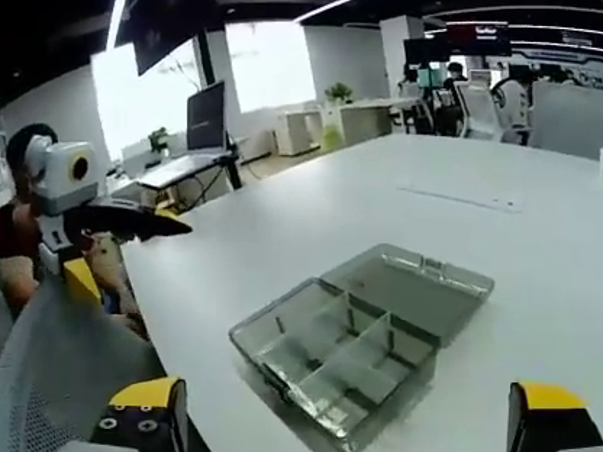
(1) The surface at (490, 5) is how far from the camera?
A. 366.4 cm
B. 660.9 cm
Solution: A
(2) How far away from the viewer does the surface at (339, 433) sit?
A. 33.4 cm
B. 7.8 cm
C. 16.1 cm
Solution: C
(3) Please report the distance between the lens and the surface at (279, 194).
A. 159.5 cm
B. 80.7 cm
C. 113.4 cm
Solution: B
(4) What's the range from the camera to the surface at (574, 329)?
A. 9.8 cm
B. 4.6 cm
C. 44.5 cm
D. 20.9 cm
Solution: D
